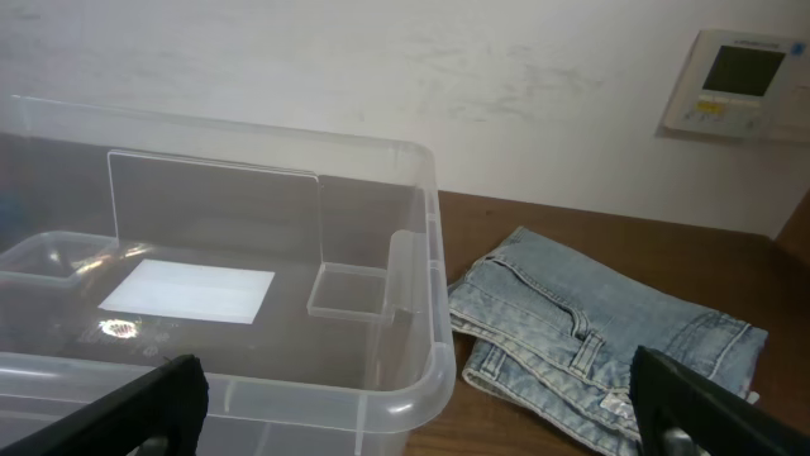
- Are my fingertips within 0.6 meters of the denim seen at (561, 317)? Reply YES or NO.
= YES
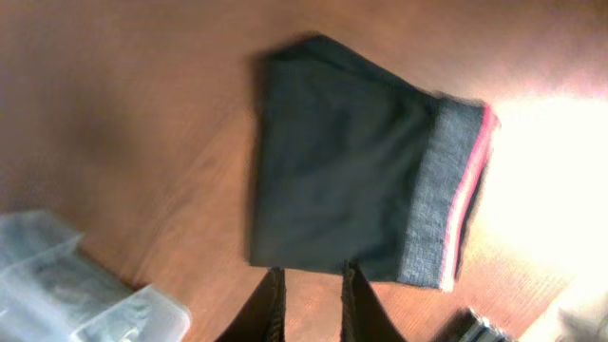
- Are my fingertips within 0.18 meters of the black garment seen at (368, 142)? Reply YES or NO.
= NO
